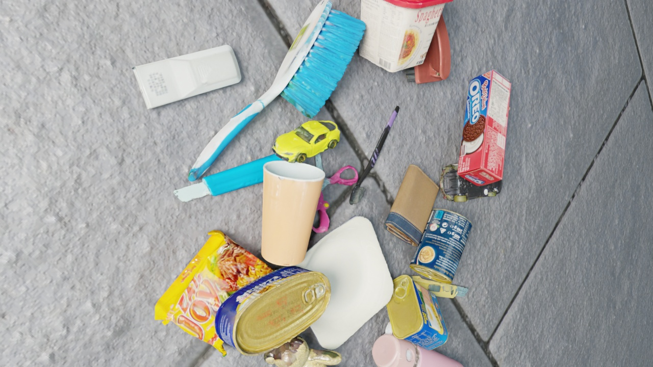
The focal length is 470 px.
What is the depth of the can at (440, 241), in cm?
80.5
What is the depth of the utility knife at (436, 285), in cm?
85.7
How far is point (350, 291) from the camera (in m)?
0.683
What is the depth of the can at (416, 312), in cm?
76.3
